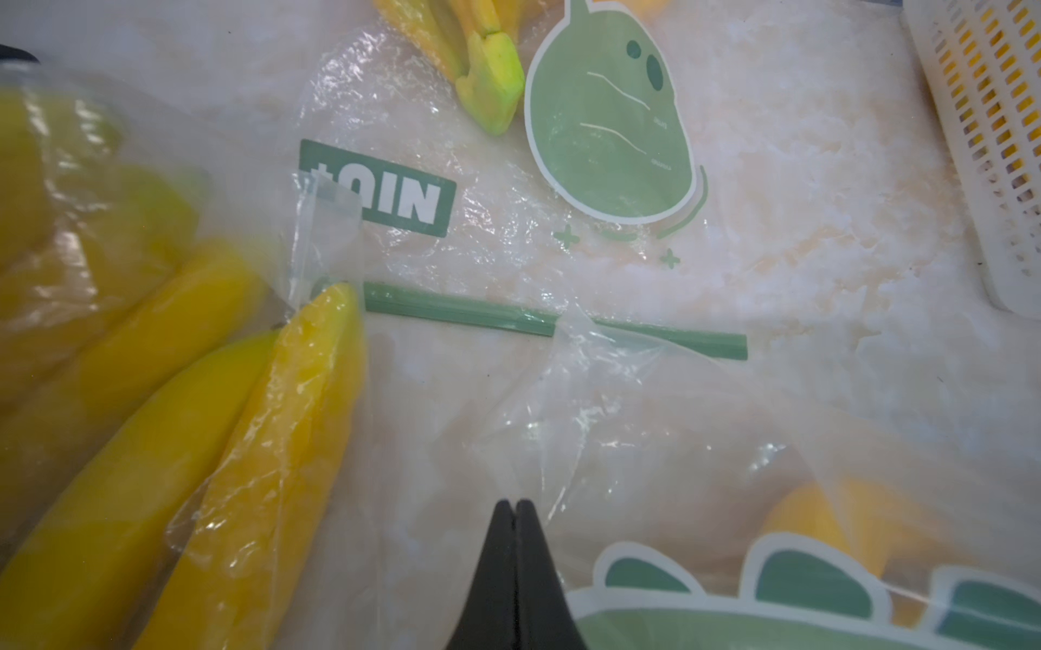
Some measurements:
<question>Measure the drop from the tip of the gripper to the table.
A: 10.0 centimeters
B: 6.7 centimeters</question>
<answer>B</answer>
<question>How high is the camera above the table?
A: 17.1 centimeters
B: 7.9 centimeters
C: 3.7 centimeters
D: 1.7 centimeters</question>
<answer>A</answer>
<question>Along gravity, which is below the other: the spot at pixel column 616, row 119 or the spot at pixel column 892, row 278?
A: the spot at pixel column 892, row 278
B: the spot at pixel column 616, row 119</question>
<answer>A</answer>
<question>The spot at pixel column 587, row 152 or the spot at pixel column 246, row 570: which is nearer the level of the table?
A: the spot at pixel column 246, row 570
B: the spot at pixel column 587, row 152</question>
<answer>B</answer>
